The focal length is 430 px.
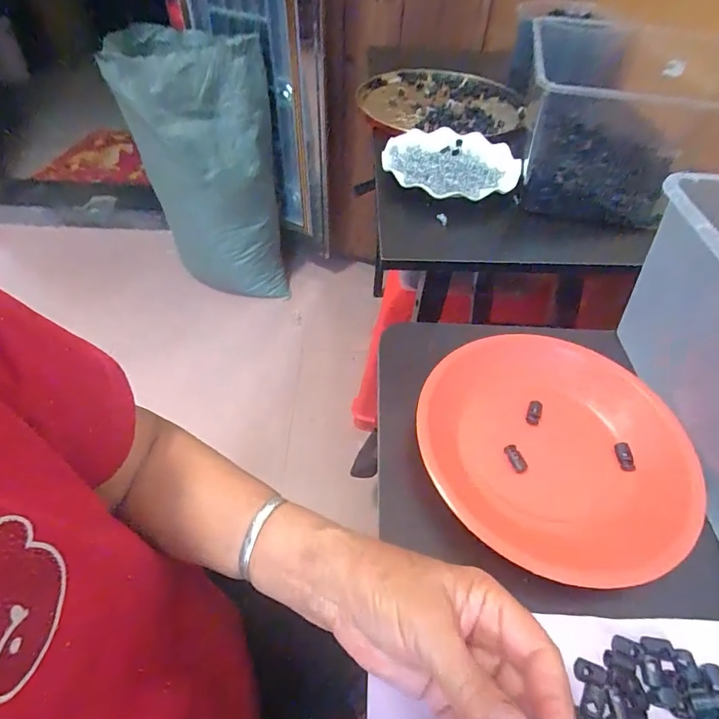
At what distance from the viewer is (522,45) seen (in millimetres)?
755

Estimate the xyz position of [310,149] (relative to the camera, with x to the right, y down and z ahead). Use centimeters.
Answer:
(-18.9, -80.5, 163.1)

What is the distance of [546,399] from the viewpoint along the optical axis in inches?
13.82

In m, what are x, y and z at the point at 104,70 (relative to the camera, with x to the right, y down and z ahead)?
(-0.616, -0.697, 1.026)

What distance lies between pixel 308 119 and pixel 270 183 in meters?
0.312

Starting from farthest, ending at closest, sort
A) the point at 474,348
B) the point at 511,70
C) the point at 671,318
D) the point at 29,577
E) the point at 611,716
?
the point at 511,70
the point at 671,318
the point at 474,348
the point at 611,716
the point at 29,577

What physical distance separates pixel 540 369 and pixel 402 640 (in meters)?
0.242

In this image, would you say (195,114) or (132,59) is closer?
(132,59)

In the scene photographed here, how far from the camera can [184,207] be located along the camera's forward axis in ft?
4.381

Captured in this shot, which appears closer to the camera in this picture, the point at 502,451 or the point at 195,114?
the point at 502,451

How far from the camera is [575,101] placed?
0.609 m

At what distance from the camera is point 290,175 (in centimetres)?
140.6

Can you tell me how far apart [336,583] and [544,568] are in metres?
0.124

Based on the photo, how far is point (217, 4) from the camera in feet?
3.658

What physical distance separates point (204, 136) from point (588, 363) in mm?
1253

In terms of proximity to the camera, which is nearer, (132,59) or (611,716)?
(611,716)

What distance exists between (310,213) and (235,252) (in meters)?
0.302

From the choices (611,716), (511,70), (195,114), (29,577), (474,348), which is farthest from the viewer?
(195,114)

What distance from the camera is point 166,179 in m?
1.273

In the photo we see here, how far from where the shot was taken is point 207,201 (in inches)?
52.75

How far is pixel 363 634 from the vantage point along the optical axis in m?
0.221

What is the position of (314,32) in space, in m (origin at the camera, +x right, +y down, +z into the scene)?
(-0.117, -0.844, 1.097)

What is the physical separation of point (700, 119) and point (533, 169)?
0.195 m
